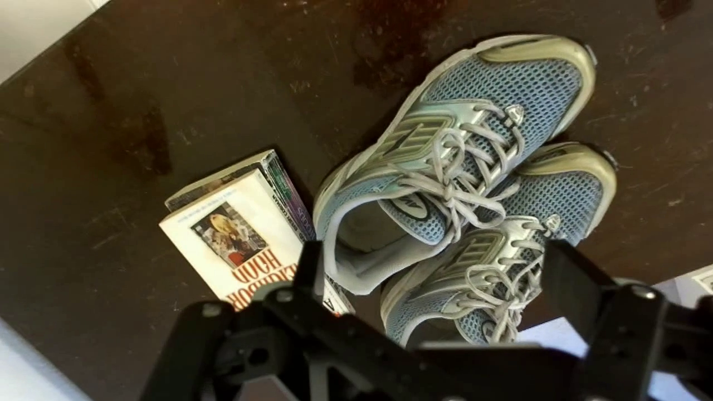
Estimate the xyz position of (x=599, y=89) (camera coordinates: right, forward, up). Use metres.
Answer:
(0.204, 0.347, 0.097)

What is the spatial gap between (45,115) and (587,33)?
0.487 meters

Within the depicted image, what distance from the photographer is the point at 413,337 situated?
38.9 cm

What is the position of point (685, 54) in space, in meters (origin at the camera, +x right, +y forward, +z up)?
(0.264, 0.333, 0.121)

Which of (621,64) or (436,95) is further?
(621,64)

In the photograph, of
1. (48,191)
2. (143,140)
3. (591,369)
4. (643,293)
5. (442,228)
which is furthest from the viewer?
(48,191)

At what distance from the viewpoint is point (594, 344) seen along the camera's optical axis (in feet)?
0.290

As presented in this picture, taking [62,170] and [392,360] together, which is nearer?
[392,360]

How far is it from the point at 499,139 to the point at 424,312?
151mm

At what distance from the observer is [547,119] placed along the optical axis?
1.000ft

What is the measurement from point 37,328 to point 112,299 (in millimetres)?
126

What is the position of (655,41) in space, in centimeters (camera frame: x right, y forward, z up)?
(23.8, 33.0, 13.1)

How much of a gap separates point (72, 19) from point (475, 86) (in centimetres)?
34.9

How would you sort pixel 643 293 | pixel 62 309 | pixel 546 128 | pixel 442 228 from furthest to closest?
1. pixel 62 309
2. pixel 546 128
3. pixel 442 228
4. pixel 643 293

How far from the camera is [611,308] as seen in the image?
0.103 m

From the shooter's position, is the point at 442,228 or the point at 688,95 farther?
the point at 688,95

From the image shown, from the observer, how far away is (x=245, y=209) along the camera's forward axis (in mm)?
359

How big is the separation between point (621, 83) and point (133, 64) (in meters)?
0.420

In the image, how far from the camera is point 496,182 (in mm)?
306

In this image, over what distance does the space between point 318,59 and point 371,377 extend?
0.315 meters

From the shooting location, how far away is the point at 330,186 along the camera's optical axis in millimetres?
349

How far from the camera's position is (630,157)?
372mm

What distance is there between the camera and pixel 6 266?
1.552 ft
